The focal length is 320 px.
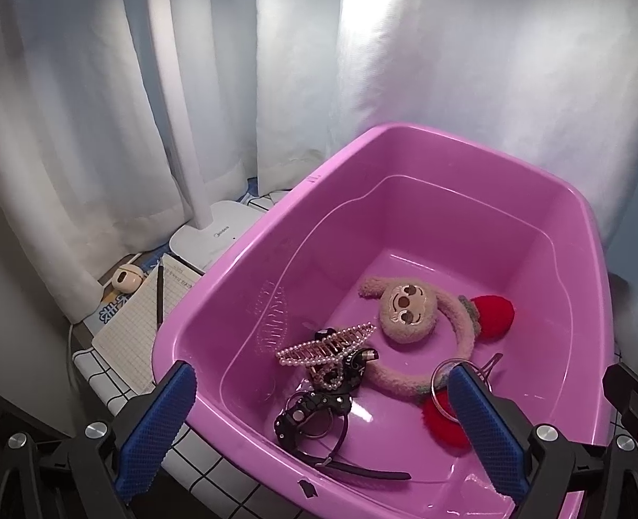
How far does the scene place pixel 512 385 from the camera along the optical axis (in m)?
0.253

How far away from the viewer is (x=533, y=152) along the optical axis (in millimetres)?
289

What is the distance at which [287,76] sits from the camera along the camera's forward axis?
38.9 centimetres

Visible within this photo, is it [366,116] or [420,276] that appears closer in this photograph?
[366,116]

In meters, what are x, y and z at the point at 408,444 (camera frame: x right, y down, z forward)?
(0.087, 0.179, 0.268)

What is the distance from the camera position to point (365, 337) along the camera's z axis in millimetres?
313

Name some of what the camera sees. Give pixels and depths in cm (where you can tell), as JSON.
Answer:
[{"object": "silver bangle", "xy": [442, 387]}, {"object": "black headband", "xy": [364, 471], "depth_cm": 23.8}, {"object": "pink plastic tub", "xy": [590, 258], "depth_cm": 19.5}, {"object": "small round cream gadget", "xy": [126, 280], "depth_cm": 40.2}, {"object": "gridded notepad", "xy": [140, 338], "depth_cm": 35.4}, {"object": "pen", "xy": [160, 293], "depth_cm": 39.8}]

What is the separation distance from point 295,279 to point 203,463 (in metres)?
0.202

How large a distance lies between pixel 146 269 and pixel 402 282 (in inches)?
14.27

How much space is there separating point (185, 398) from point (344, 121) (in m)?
0.305

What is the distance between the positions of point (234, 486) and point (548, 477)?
28.2 centimetres

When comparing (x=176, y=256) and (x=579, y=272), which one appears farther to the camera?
(x=176, y=256)

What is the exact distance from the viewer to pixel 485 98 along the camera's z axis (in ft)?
1.013

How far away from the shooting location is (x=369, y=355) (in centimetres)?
28.7

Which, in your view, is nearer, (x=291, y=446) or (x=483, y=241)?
(x=291, y=446)

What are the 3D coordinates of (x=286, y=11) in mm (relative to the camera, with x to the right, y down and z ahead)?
(-42, -310, 312)

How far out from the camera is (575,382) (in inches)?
5.94

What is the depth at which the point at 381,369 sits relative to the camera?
0.989 ft
